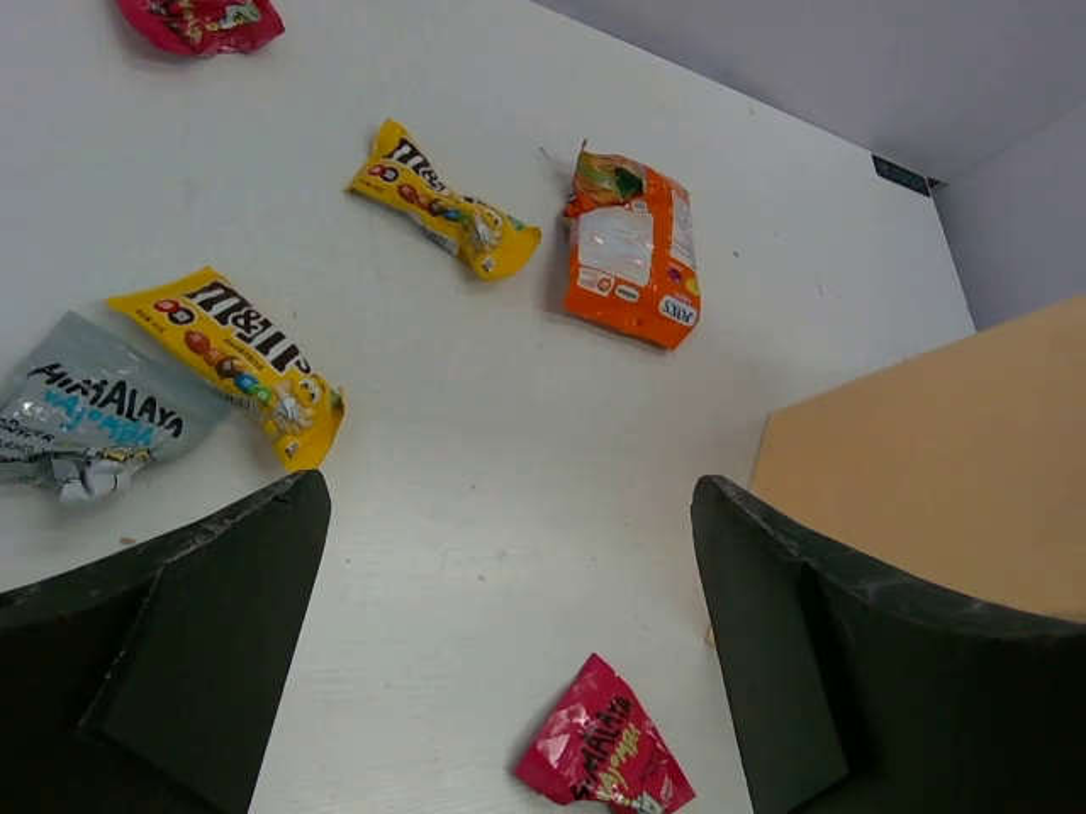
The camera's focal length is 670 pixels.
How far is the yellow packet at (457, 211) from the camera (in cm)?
44.7
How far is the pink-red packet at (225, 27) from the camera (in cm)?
39.8
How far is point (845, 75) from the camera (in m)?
0.712
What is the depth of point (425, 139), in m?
0.489
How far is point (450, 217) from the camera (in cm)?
44.4
